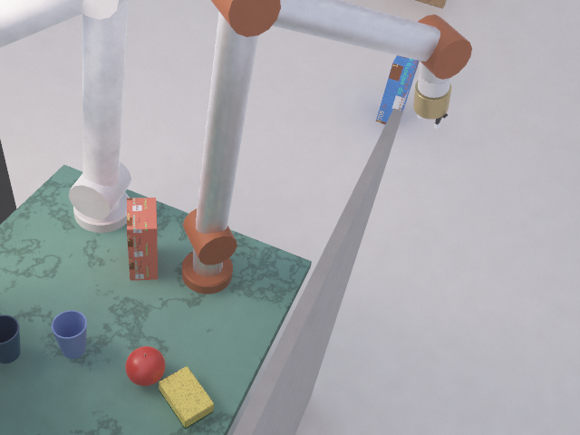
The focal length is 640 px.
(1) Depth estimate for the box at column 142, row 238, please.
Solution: roughly 139 cm
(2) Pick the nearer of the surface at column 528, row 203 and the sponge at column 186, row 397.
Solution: the sponge at column 186, row 397
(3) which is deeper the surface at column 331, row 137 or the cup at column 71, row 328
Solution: the surface at column 331, row 137
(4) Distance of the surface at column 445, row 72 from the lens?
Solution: roughly 129 cm
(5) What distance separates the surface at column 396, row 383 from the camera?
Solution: roughly 211 cm
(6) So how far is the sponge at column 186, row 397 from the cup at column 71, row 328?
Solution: roughly 29 cm
